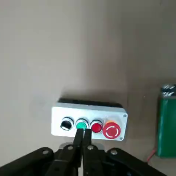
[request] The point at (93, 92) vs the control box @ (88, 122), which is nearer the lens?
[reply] control box @ (88, 122)
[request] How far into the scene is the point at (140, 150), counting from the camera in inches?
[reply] 16.2
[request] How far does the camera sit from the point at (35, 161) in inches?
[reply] 3.7
